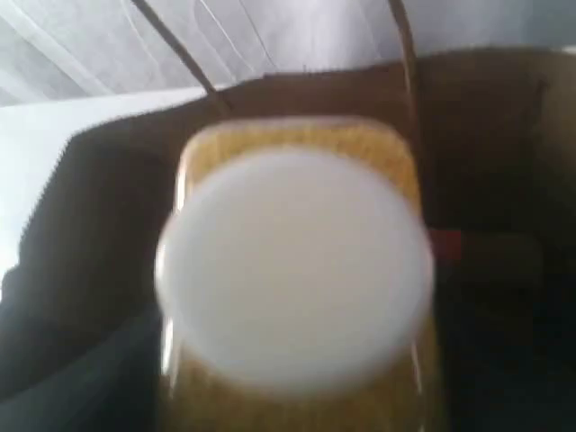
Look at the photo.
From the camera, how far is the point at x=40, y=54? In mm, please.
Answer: approximately 763 mm
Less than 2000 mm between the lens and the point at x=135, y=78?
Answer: yes
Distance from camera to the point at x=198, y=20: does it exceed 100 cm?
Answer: no
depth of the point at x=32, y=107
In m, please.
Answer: approximately 0.672 m
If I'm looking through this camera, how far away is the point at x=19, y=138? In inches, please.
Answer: approximately 25.3 in
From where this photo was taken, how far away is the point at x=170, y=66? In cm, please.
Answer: approximately 72.1 cm
